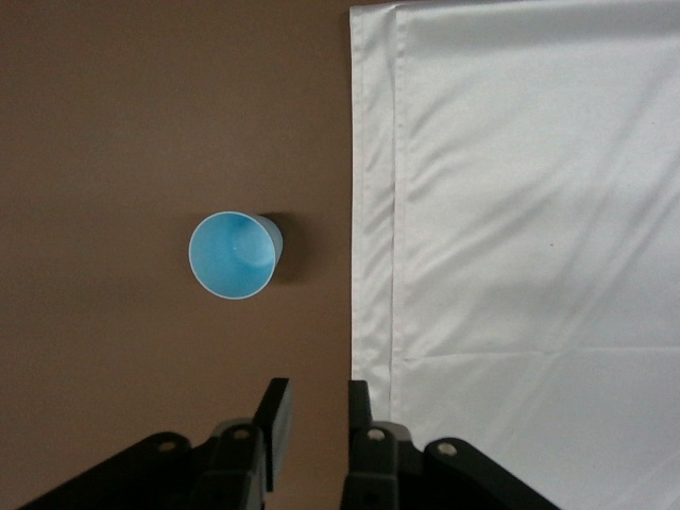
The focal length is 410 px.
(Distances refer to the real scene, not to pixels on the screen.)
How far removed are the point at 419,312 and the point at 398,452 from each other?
1.079 feet

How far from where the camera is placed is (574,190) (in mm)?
404

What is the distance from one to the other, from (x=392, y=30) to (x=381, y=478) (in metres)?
0.393

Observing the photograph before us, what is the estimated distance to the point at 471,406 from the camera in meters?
0.453

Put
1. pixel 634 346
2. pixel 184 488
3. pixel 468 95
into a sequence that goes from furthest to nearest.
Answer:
pixel 634 346
pixel 468 95
pixel 184 488

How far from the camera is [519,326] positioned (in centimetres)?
43.3

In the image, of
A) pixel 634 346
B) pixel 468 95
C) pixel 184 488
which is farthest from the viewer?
pixel 634 346

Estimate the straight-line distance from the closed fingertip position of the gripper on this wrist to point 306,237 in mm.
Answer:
280

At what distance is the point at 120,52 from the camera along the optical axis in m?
0.404

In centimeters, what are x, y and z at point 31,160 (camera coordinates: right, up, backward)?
(-32.8, 10.4, -42.9)

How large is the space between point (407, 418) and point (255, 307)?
0.209 m

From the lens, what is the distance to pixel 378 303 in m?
0.437

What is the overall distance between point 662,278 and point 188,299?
1.625 ft

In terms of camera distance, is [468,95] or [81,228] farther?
[81,228]

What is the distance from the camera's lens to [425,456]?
11.3 cm

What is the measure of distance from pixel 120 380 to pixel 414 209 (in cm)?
38.4

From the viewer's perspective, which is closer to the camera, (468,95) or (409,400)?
(468,95)

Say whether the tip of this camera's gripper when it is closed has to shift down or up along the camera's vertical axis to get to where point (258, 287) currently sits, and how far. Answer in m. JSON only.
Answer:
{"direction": "up", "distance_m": 0.037}

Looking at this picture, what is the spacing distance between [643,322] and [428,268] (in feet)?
0.758

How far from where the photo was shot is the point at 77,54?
16.01 inches

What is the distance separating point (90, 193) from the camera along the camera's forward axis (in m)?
0.433

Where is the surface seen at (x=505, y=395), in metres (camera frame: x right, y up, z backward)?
(0.177, -0.149, -0.448)

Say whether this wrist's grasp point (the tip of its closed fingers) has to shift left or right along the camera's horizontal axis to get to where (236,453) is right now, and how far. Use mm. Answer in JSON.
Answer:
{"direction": "left", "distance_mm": 18}

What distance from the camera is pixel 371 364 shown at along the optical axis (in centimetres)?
45.1

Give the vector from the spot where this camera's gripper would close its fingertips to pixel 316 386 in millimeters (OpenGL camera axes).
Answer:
(-20, -79, -295)

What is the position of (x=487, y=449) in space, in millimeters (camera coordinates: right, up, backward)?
(162, -215, -462)
